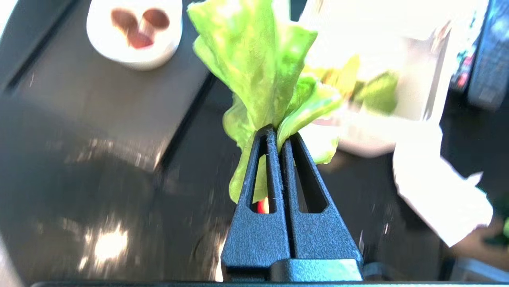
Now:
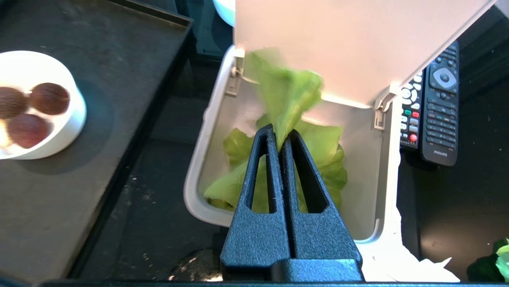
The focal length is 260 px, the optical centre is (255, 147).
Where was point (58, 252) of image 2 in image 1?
[158, 139]
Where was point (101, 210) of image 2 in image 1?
[189, 113]
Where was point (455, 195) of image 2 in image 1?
[493, 138]
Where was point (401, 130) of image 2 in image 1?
[452, 75]
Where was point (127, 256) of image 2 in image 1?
[207, 149]
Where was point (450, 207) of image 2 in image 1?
[486, 148]
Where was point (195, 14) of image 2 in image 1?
out of view
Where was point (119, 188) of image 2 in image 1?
[203, 98]
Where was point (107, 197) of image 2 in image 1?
[194, 103]
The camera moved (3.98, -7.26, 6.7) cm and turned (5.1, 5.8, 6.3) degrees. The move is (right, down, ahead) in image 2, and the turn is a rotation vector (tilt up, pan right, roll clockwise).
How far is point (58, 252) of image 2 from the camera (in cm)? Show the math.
Match in image 1: (158, 139)
Lens distortion: small
Without the rotation = (158, 139) rotated by (-5.1, -5.8, -6.3) degrees = (127, 175)
Disparity in y = 175 - 252 = -77 px
Pixels from centre = 175 - 147 = 28 px
Depth = (focal length * move down - pixels from centre * move ahead) / disparity = (260 * (-7.26) - 28 * 6.7) / (-77) = (-1887.6 - 187.6) / (-77) = -2075.2 / (-77) = 27.0 cm
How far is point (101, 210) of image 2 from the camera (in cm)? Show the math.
Match in image 1: (189, 113)
Lens distortion: small
Without the rotation = (189, 113) rotated by (-5.1, -5.8, -6.3) degrees = (159, 145)
Disparity in y = 145 - 210 = -65 px
Pixels from centre = 145 - 147 = -2 px
Depth = (focal length * move down - pixels from centre * move ahead) / disparity = (260 * (-7.26) - (-2) * 6.7) / (-65) = (-1887.6 - (-13.4)) / (-65) = -1874.2 / (-65) = 28.8 cm
